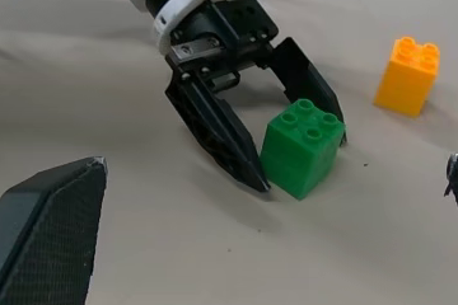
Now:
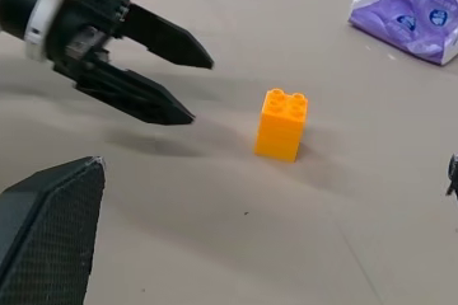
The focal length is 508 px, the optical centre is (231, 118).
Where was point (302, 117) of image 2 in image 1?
[433, 69]
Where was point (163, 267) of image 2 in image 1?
[279, 208]
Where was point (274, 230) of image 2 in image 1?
[394, 185]
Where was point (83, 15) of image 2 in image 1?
moved
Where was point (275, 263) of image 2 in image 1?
[396, 219]
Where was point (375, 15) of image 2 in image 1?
out of view
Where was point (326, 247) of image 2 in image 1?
[451, 209]
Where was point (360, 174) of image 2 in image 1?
out of view
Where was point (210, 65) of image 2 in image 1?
moved
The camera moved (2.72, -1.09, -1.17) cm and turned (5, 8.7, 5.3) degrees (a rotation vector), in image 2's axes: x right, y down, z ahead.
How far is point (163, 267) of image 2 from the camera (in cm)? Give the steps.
In image 1: (279, 208)
Lens distortion: small
Corrected for the turn = (279, 208) rotated by (-5, -8.7, -5.3) degrees = (212, 253)
Parallax in x = 212 − 163 = 49 px
Pixels from centre = 212 − 231 = -19 px
Depth = (focal length × move right − pixels from centre × move ahead) / parallax = (508 × 2.72 − (-19) × (-1.17)) / 49 = (1381.76 − 22.23) / 49 = 1359.53 / 49 = 27.7 cm
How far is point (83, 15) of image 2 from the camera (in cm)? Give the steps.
In image 1: it moved, so can't triangulate
Estimated depth ≈ 31.0 cm
